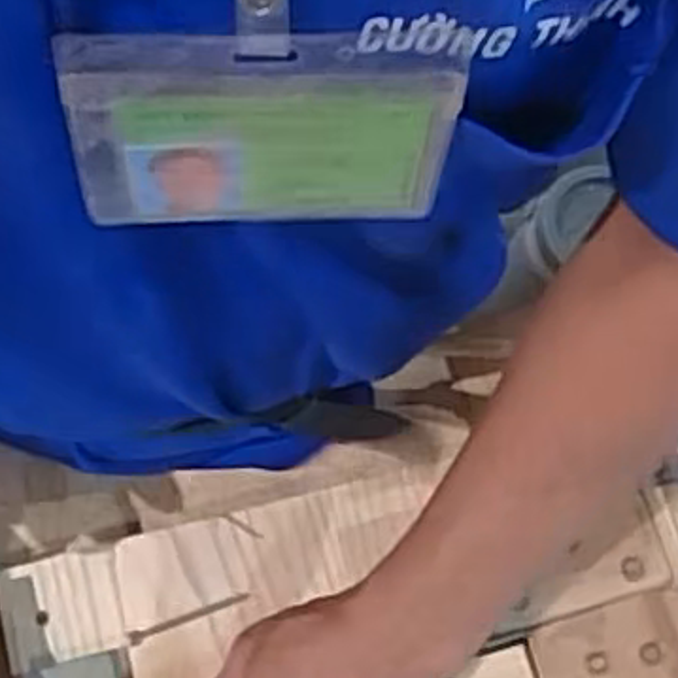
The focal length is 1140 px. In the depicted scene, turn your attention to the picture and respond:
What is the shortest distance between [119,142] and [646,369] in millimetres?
238

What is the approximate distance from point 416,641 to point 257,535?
6.36 inches

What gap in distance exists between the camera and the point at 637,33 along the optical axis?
314 mm

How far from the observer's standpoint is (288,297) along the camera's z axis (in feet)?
1.39

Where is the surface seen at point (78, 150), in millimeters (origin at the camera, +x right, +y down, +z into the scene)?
(-71, -51, 305)

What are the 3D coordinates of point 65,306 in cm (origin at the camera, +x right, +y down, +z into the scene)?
(-9.6, -1.1, 39.7)

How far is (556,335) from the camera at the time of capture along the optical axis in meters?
0.47

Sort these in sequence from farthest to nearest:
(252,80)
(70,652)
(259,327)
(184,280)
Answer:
(70,652), (259,327), (184,280), (252,80)

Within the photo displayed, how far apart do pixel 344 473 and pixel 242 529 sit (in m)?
0.07

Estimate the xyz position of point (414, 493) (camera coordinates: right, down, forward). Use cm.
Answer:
(4.2, 8.8, 65.5)

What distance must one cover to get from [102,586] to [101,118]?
38.1cm

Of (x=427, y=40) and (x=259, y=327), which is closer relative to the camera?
(x=427, y=40)

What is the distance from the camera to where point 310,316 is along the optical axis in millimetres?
452

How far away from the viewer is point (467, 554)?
0.49m

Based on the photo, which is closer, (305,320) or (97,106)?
(97,106)

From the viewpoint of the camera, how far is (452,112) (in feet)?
0.99

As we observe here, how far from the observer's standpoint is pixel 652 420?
0.45 metres

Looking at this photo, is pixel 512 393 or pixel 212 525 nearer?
pixel 512 393

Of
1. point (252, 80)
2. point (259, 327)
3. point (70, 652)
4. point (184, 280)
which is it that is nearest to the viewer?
point (252, 80)

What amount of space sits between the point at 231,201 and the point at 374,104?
0.201ft

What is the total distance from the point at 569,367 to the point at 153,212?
0.666 ft

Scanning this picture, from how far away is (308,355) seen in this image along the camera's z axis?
495mm

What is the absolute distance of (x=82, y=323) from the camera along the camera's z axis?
410mm
